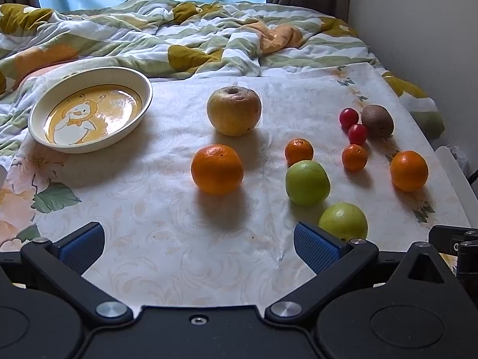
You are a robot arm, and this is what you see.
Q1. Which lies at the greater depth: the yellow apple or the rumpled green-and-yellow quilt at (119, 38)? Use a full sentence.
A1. Given the yellow apple and the rumpled green-and-yellow quilt, the farther one from the lens is the rumpled green-and-yellow quilt.

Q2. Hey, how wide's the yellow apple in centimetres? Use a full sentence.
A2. The width of the yellow apple is 6.9 cm.

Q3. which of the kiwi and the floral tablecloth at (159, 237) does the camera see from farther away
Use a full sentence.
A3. Comparing the floral tablecloth and the kiwi, the more distant object is the kiwi.

